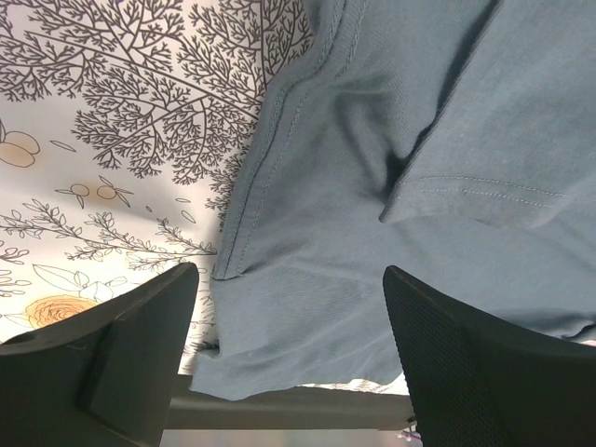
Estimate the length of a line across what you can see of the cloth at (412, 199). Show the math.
Real span ≈ 15.6 cm
Opposite edges: (232, 199), (572, 199)
Span in pixels = 572 - 232 = 340 px
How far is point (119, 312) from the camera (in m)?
0.091
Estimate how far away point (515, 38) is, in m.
0.113
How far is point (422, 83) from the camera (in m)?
0.116
